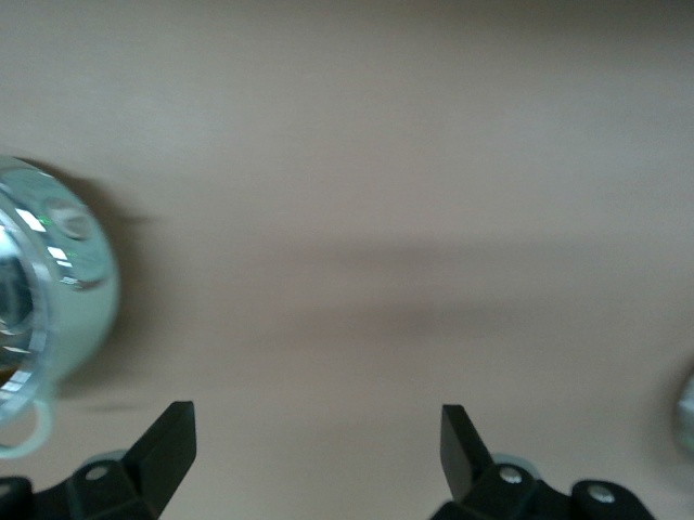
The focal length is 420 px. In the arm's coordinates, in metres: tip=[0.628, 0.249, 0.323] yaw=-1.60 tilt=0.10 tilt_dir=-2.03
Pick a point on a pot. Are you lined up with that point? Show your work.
Pot: at (42, 315)
Going straight down, the gripper lands at: (310, 268)
Error right in the image ≈ -0.215 m
Error up in the image ≈ -0.006 m
Image right, in the arm's axes = (cos(yaw), sin(yaw)) = (cos(-1.60), sin(-1.60)) = (-0.029, -1.000)
Image up, in the arm's axes = (-sin(yaw), cos(yaw)) = (1.000, -0.029)
Move = error right × image right + error up × image up = -0.215 × (-0.029, -1.000) + (-0.006) × (1.000, -0.029) = (0.000, 0.215) m
Target = tip + move = (0.628, 0.249) + (0.000, 0.215) = (0.628, 0.464) m
Distance to move = √(0.000² + 0.215²) = 0.215 m
Lined up (within 0.02 m)? 0.215 ≥ 0.02, so no
